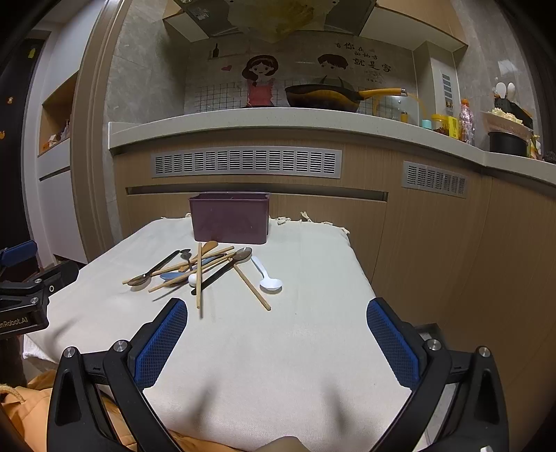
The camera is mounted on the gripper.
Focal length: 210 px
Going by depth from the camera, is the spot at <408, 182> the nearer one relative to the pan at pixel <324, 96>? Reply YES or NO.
YES
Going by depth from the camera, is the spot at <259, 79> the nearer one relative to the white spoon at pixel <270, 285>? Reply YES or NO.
NO
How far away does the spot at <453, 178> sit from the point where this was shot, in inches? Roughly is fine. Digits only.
20
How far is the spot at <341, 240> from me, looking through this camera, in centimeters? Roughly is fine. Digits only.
52
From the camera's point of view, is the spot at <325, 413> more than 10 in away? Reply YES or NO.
NO
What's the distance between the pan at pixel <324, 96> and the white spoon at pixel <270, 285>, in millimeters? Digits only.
667
